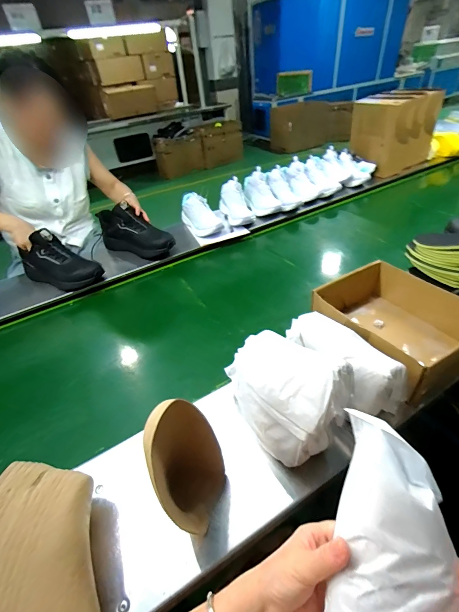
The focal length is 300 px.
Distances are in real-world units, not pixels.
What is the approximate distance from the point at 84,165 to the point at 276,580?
1257 millimetres

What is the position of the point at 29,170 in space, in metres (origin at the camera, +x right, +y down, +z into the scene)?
(-0.626, -0.425, 0.936)

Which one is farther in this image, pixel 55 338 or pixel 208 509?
pixel 55 338

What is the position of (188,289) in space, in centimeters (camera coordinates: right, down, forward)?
(-12.3, -4.8, 89.8)

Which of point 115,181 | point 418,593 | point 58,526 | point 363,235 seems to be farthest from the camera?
point 115,181

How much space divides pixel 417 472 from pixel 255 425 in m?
0.254

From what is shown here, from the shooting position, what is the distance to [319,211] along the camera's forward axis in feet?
4.135

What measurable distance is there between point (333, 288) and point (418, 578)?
50.1 cm

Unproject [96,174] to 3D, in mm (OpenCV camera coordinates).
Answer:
(-510, -503, 1144)

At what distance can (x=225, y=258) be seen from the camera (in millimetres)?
1145

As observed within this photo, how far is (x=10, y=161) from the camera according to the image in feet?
2.968

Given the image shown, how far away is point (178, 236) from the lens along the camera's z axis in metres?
1.184

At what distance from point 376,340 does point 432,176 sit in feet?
4.563

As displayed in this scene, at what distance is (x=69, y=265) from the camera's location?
0.875 m

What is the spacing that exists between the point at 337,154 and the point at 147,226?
2.907 ft

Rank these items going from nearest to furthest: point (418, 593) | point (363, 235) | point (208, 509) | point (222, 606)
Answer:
point (418, 593) < point (222, 606) < point (208, 509) < point (363, 235)

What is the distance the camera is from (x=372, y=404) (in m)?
0.453

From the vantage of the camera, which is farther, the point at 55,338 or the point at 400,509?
the point at 55,338

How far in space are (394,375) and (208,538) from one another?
0.345m

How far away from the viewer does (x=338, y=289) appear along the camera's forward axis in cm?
67.6

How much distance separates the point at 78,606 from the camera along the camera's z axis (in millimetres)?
320

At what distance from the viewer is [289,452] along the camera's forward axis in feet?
1.429

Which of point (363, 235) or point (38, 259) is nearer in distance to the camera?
point (38, 259)
